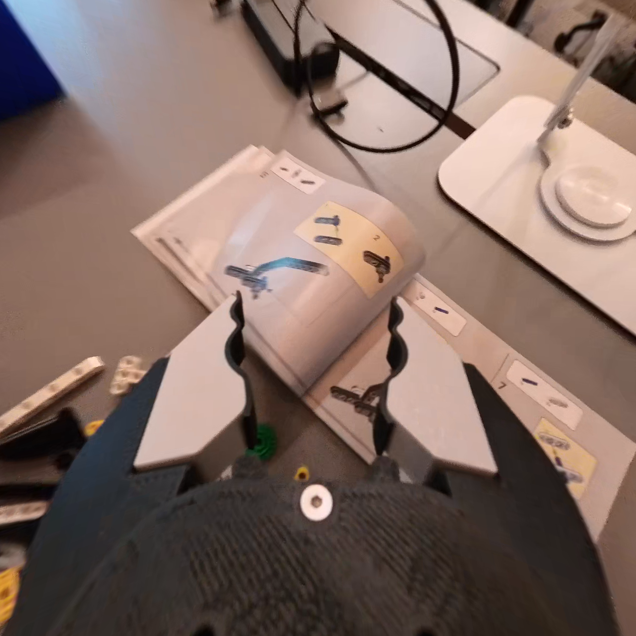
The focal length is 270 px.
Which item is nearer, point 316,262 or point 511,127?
point 316,262

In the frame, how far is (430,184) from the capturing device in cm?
23.5

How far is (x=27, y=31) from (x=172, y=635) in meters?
0.481

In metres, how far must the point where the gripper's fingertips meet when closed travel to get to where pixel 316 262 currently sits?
0.028

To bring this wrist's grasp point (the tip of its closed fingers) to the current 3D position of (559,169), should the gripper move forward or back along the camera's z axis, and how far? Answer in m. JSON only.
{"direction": "forward", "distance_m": 0.084}

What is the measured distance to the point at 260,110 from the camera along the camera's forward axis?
25.1 cm

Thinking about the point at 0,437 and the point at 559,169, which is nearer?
the point at 0,437

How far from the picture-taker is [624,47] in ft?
4.631

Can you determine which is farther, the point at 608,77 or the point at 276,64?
the point at 608,77

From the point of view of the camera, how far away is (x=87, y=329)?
0.184 meters

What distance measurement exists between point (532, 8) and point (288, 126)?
2356 mm

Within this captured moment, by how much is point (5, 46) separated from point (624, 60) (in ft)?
8.028

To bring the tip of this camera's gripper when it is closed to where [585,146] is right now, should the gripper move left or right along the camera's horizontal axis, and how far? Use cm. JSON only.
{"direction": "right", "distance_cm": 24.9}

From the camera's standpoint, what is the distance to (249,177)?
223mm

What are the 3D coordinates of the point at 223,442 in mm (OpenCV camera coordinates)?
(-23, 31, 65)

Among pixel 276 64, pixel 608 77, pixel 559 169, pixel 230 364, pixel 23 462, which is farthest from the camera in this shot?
pixel 608 77

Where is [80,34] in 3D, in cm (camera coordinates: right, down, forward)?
(-23.8, -28.4, 26.7)

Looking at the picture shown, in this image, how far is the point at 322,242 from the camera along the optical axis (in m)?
0.178

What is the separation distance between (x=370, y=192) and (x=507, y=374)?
0.523 feet

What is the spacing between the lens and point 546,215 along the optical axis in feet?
0.744

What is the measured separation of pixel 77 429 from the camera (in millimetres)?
160

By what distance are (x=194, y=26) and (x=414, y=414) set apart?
42.1 cm

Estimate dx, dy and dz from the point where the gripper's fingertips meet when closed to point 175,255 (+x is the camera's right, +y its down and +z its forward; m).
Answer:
(-0.107, -0.032, 0.048)

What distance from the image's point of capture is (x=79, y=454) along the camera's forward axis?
6.1cm

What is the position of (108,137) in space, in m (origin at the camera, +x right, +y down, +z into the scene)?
(-0.183, -0.157, 0.232)

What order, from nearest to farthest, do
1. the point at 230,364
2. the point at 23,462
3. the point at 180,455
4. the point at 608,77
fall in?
the point at 180,455, the point at 230,364, the point at 23,462, the point at 608,77

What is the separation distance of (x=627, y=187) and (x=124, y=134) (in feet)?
1.452
